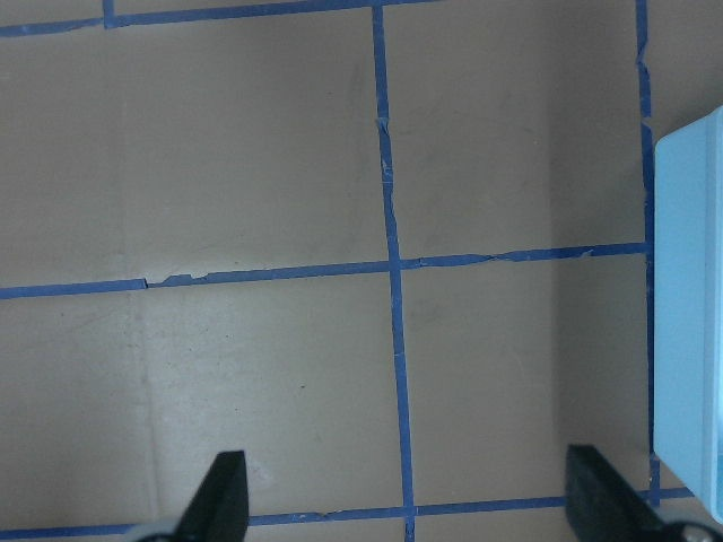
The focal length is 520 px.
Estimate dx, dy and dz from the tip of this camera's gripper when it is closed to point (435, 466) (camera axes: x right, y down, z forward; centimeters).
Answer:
(5.4, 13.1, 34.1)

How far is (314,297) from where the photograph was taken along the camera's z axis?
488 mm

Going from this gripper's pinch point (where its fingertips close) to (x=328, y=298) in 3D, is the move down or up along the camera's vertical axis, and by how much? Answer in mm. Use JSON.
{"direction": "up", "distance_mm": 31}

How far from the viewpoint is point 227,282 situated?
48.7 cm

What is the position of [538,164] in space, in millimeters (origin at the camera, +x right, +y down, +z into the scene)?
(155, -94, 475)

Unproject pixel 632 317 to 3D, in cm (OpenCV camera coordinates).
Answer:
(24.6, 4.7, 48.7)

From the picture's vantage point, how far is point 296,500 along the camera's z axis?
19.86 inches

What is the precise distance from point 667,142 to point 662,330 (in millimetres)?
167

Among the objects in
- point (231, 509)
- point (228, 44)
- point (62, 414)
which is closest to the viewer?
point (231, 509)

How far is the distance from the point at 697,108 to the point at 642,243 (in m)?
0.130

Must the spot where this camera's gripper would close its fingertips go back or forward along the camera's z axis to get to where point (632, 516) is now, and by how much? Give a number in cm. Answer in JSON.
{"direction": "back", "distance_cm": 4.9}

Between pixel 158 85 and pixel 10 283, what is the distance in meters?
0.232

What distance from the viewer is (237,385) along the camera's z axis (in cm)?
49.5

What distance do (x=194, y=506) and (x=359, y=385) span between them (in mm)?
384

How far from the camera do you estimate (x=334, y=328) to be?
1.607ft

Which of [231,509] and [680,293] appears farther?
[680,293]

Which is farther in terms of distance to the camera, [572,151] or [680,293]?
[572,151]

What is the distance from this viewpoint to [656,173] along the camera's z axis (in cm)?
47.5

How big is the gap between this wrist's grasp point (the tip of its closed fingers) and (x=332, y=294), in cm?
33.3

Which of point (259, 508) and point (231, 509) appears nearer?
point (231, 509)

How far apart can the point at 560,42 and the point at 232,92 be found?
29.8 centimetres

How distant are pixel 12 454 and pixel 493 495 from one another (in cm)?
46.5

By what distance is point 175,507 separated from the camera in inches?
19.91

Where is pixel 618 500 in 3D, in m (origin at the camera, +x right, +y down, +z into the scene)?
(0.056, 0.052, 0.116)

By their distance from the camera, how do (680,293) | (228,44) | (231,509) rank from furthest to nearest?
(228,44) → (680,293) → (231,509)

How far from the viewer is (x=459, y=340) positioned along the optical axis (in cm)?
49.0

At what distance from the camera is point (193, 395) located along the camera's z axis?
496mm
